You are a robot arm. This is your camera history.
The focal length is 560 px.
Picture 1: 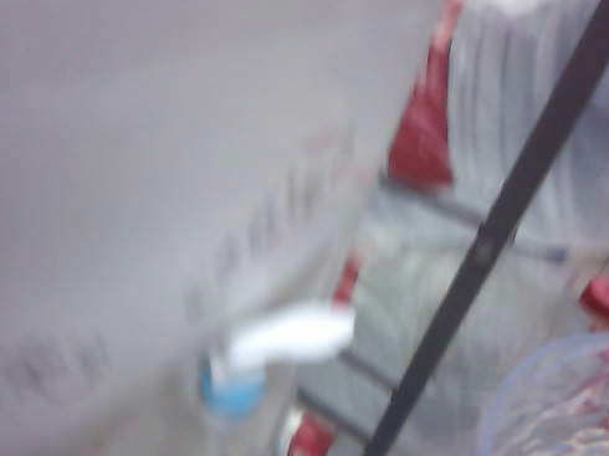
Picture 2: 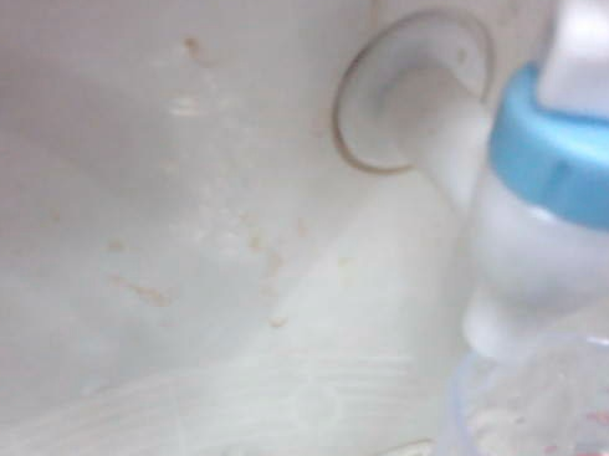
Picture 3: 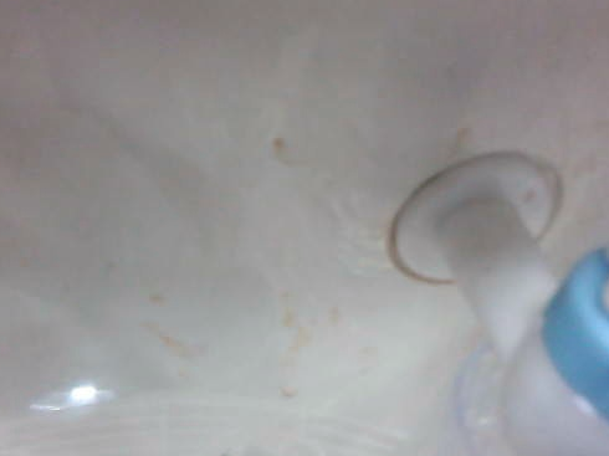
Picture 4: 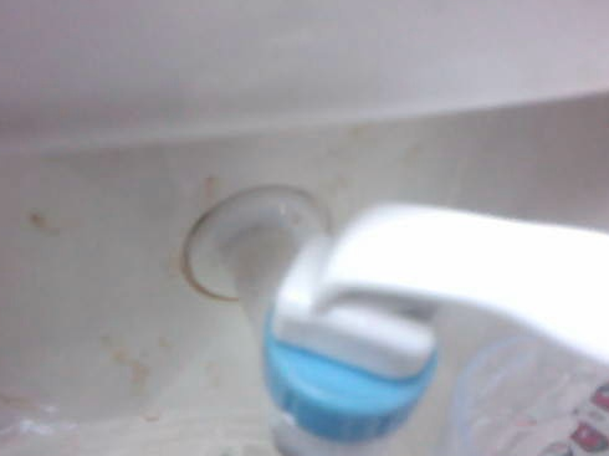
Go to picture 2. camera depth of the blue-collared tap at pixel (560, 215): 7 centimetres.
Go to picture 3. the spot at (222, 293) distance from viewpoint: 11 centimetres.
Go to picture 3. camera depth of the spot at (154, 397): 13 centimetres.
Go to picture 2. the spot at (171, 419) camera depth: 16 centimetres.
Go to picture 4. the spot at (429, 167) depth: 12 centimetres.
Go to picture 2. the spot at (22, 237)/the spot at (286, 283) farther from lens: The spot at (286, 283).
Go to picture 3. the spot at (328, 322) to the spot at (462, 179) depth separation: 2 centimetres.
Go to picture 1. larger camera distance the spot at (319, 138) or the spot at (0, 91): The spot at (319, 138).
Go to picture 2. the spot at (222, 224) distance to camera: 11 centimetres.
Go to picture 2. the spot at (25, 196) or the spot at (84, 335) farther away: The spot at (84, 335).
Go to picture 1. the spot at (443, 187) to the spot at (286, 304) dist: 27 centimetres.
